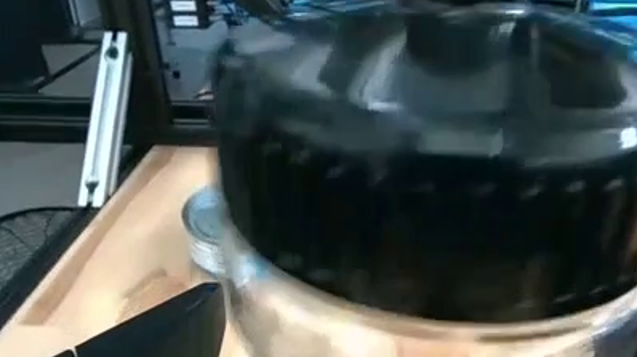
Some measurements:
- How far are you from the black ribbed lid? Measure from the fingertips. I need it in centimetres.
- 6.6 centimetres
